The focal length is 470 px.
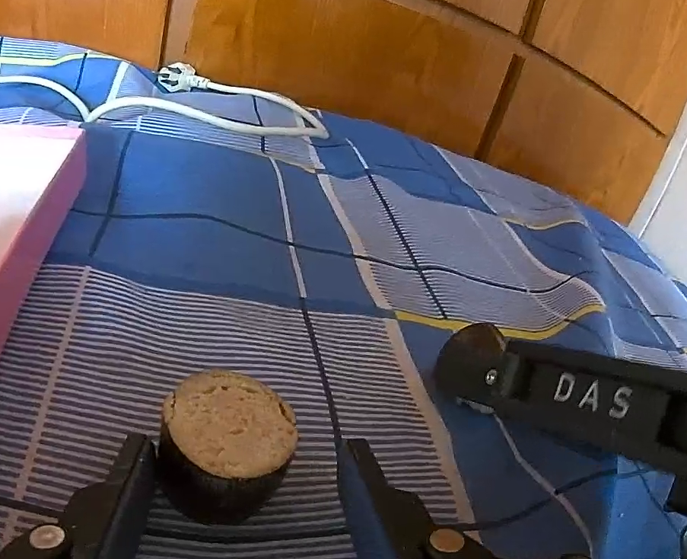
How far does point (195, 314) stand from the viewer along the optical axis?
0.171 m

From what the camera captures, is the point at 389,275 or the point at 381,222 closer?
the point at 389,275

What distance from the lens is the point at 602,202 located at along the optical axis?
0.667m

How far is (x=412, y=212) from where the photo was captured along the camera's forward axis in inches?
12.88

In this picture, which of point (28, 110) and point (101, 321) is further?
point (28, 110)

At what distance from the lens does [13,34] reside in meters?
0.328

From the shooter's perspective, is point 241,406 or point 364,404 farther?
point 364,404

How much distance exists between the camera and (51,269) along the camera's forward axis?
15.9cm

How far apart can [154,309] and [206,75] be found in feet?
1.134

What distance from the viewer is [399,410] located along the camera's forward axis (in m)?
0.168

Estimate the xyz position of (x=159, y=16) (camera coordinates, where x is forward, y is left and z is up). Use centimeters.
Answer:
(37.5, 16.1, 26.0)

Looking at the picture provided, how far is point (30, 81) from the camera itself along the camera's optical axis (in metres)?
0.315

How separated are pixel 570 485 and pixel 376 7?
0.450 m

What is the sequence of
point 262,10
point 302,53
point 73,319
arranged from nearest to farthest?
point 73,319, point 262,10, point 302,53

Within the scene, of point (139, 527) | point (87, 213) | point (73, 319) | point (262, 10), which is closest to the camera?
point (139, 527)

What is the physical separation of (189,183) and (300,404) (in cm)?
15.1

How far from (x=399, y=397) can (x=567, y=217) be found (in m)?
0.364

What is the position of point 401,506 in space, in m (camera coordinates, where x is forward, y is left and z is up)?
(0.085, -0.013, -0.044)

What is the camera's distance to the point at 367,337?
0.198m

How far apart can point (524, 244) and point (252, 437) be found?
32.1 cm

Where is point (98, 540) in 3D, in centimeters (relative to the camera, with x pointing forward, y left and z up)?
(6.3, 4.1, -4.5)

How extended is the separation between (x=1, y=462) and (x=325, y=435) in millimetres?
99

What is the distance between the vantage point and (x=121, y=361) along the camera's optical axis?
138mm
